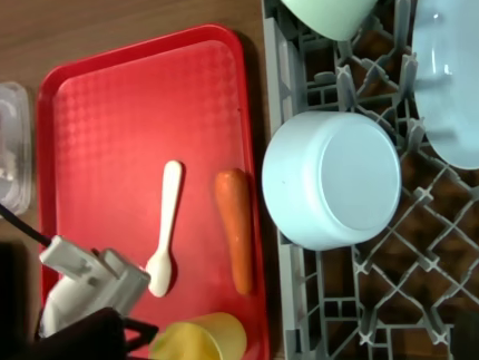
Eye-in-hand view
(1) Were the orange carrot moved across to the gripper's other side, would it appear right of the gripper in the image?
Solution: Yes.
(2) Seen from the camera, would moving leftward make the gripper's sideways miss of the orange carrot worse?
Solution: No.
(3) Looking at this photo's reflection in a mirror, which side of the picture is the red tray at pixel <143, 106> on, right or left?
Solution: Right.
